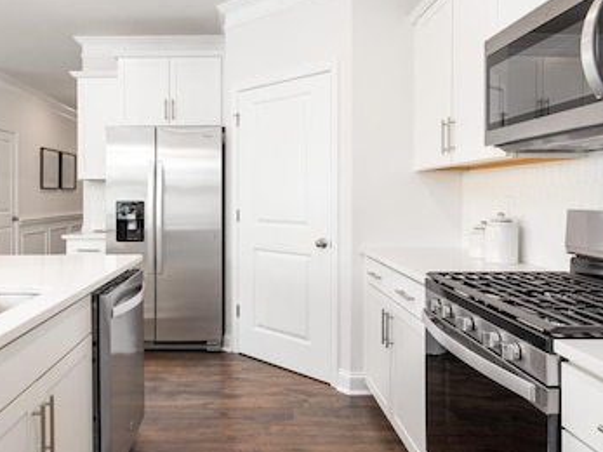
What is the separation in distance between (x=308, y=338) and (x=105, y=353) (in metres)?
1.74

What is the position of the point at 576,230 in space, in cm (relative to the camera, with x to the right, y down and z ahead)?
(98, 1, 188)

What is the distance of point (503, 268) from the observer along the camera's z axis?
2.22 m

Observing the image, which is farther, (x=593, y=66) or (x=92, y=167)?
(x=92, y=167)

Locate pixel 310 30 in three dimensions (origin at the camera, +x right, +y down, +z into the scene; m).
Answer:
(0.04, -1.33, 3.20)

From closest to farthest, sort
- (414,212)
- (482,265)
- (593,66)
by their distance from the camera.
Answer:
(593,66), (482,265), (414,212)

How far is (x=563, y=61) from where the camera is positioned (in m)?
1.46

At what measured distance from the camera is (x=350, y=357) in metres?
3.08

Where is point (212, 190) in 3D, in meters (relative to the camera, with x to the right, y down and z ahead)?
(-0.73, -0.29, 3.75)

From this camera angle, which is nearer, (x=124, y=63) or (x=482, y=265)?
(x=482, y=265)

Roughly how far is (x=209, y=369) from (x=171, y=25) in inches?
112

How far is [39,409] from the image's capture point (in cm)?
128

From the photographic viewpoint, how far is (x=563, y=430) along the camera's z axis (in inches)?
44.0

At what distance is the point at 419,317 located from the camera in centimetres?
203

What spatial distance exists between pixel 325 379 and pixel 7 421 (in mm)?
2294

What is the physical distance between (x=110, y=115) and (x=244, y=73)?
153 centimetres

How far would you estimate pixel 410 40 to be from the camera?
9.97ft

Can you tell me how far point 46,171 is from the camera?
6.50 m

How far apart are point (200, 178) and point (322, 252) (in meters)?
1.23

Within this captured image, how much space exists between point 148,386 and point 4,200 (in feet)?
12.6

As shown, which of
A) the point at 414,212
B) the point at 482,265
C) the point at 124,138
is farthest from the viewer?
the point at 124,138

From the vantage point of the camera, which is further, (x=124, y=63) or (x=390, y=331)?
(x=124, y=63)

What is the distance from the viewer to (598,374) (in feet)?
3.26
